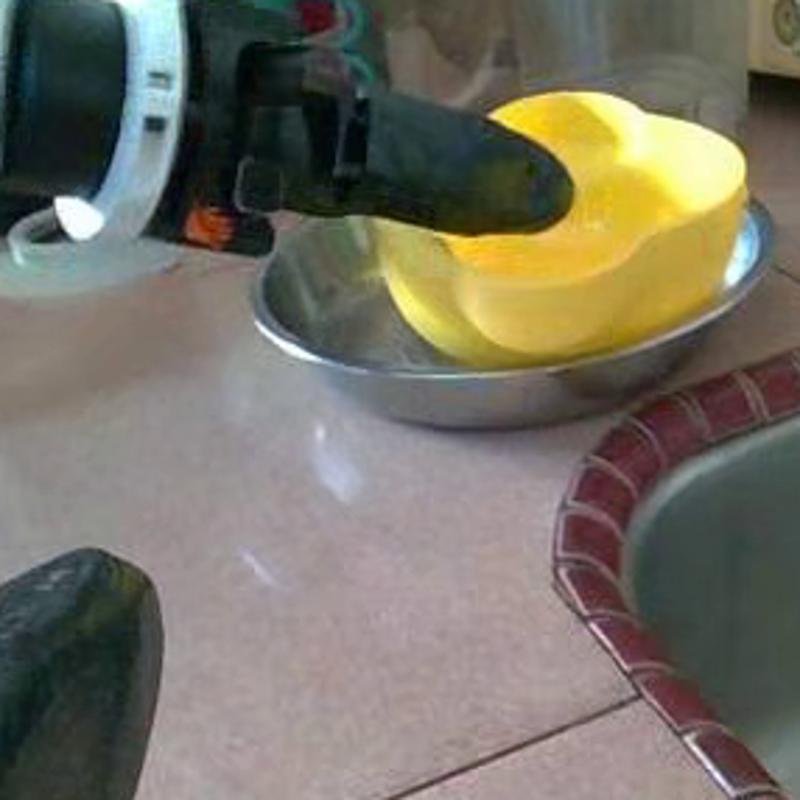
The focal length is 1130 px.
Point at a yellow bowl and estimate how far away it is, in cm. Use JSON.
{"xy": [630, 264], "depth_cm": 29.5}
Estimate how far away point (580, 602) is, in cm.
26.1
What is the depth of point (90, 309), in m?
0.443
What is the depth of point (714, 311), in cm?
31.6
